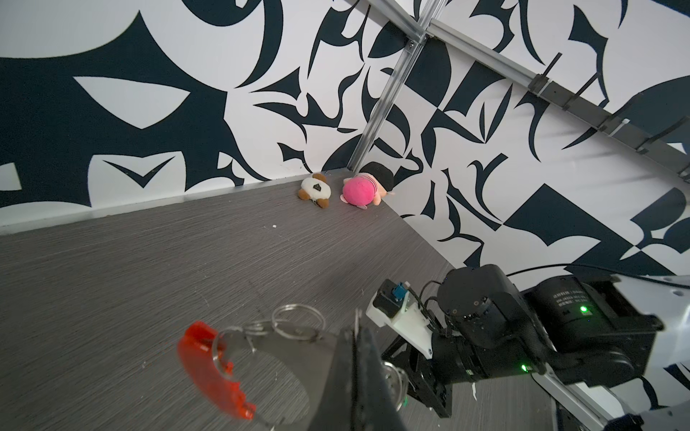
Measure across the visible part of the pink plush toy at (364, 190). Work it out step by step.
Actual size ~ 11.4 cm
Edge pixels: (344, 183), (382, 197)
Size in pixels = sqrt((382 - 344)**2 + (197 - 183)**2) = 40 px
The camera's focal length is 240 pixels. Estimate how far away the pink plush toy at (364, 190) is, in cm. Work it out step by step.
Distance from the camera = focal length * actual size / size in pixels = 240 * 11.4 / 40 = 68.4 cm
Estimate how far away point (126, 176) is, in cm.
37.2
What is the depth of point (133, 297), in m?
0.29
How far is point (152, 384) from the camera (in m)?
0.25
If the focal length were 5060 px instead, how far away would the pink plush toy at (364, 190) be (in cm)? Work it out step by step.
Distance from the camera = focal length * actual size / size in pixels = 5060 * 11.4 / 40 = 1442.1 cm
